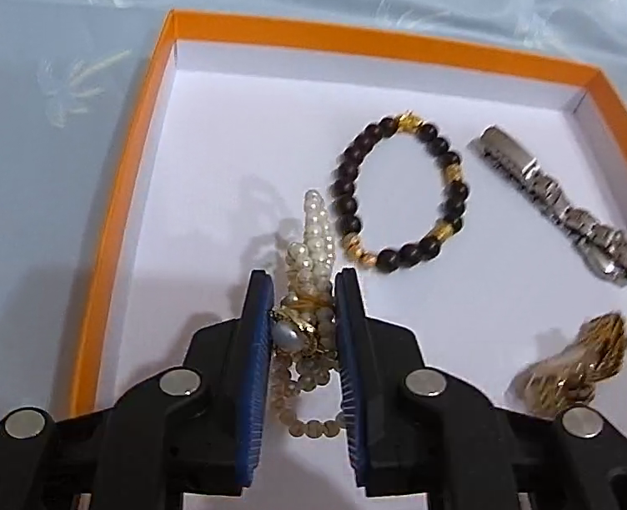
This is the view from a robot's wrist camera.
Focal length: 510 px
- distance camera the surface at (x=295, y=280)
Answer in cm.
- The surface at (x=295, y=280) sits about 13.2 cm away.
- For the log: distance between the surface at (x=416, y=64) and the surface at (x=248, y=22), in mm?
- Looks like 75 mm.
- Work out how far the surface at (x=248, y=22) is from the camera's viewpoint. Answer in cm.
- The camera is 18.8 cm from the surface at (x=248, y=22).
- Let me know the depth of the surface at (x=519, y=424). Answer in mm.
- Looks like 79 mm.
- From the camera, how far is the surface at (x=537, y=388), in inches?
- Estimated at 6.0 in.
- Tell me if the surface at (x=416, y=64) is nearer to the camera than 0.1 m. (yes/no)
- no
